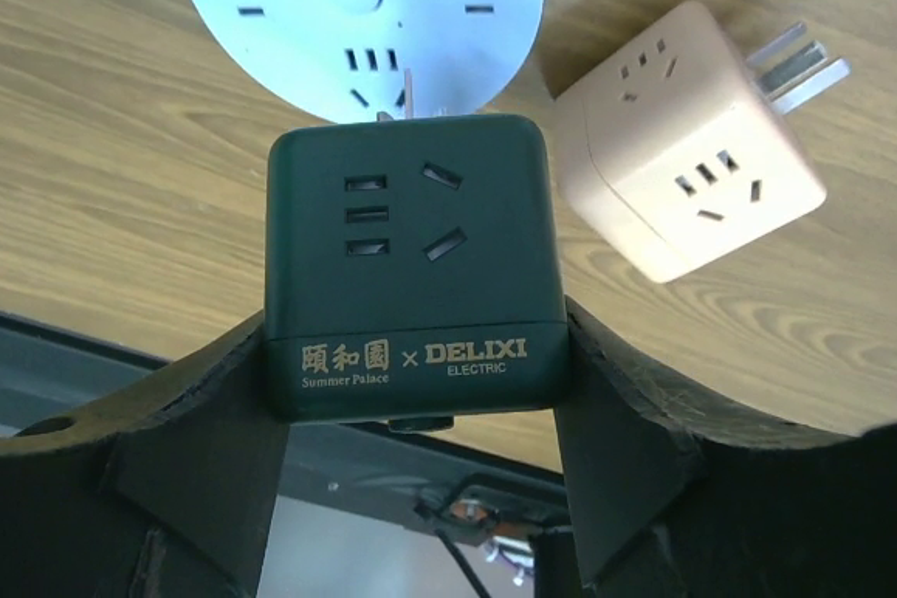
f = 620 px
- If you're looking at the beige cube adapter seen at <682, 163> in the image and want to look at the dark green cube adapter seen at <414, 295> next, which way do you shift your gaze, right or left?
= left
- Using a depth slice that isolates whichever of the dark green cube adapter seen at <414, 295> and the beige cube adapter seen at <682, 163> is nearer, would the slice contain the beige cube adapter seen at <682, 163>?
= no
- If the dark green cube adapter seen at <414, 295> were perfectly sharp in this shot, would any blur on the beige cube adapter seen at <682, 163> come from it being in front of the focus or behind the focus?
= behind the focus
- Is it accurate to tell a viewer of this photo that the beige cube adapter seen at <682, 163> sits on the right side of the dark green cube adapter seen at <414, 295>?
= yes
